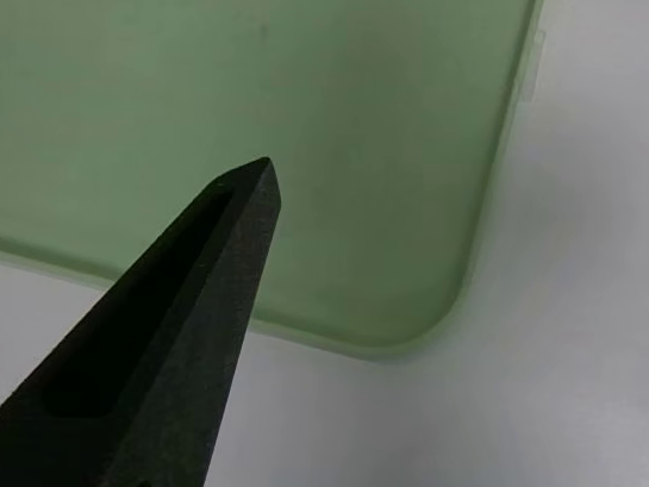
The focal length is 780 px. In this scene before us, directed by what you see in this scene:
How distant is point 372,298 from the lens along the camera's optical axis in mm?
297

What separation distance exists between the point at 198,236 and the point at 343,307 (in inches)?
7.70

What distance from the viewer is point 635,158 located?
0.279 meters

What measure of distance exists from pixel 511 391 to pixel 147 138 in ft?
0.571

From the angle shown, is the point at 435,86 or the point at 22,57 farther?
the point at 22,57

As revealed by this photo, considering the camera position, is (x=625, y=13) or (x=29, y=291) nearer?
(x=625, y=13)

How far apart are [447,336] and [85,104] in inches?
6.83

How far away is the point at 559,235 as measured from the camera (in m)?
0.283

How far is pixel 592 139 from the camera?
0.934 feet

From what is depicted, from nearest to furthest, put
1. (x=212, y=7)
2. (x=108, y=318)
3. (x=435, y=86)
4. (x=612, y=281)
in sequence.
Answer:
(x=108, y=318) < (x=612, y=281) < (x=435, y=86) < (x=212, y=7)

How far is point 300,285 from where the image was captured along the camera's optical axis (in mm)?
305

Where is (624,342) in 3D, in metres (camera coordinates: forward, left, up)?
(0.271, -0.110, -0.037)

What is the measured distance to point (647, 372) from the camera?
26.7 cm

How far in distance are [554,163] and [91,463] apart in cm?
24.4

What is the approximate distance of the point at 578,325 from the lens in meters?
0.276

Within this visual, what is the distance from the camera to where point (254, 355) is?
1.005ft

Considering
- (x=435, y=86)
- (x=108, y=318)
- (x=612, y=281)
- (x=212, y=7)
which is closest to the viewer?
(x=108, y=318)

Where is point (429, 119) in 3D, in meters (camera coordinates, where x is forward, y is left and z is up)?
(0.301, -0.041, 0.049)

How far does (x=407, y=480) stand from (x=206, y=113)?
0.533 feet

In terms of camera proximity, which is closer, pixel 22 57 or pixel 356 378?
pixel 356 378

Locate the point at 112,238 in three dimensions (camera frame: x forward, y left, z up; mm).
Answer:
(326, 79, 2)

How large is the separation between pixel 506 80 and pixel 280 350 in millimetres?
136

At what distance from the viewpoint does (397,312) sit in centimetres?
29.4
